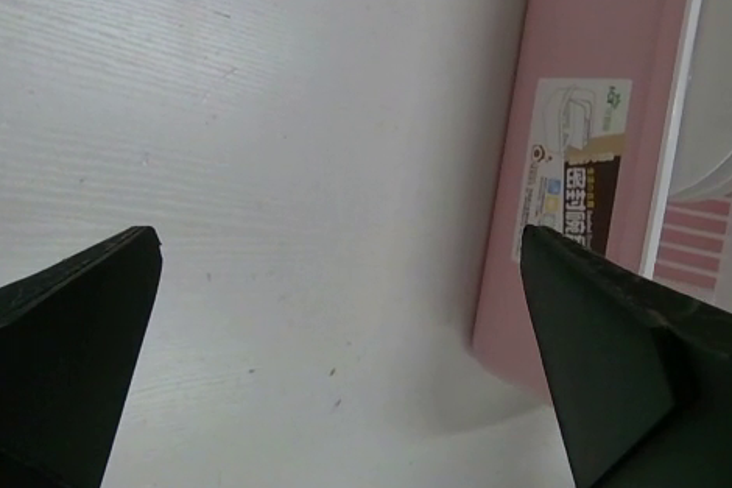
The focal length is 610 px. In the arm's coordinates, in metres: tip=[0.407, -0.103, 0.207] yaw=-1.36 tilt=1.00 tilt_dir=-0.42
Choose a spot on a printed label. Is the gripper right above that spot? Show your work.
Printed label: pixel (581, 113)
Going straight down, the gripper lands at: (78, 165)
Error right in the image ≈ 0.337 m
Error up in the image ≈ 0.013 m
Image right, in the arm's axes = (cos(yaw), sin(yaw)) = (cos(-1.36), sin(-1.36)) = (0.209, -0.978)
Image up, in the arm's axes = (-sin(yaw), cos(yaw)) = (0.978, 0.209)
Move = error right × image right + error up × image up = 0.337 × (0.209, -0.978) + 0.013 × (0.978, 0.209) = (0.083, -0.327) m
New position = tip + move = (0.407, -0.103) + (0.083, -0.327) = (0.490, -0.430) m
Length of the move = √(0.083² + (-0.327)²) = 0.337 m
Lined up (within 0.02 m)? 0.337 ≥ 0.02, so no
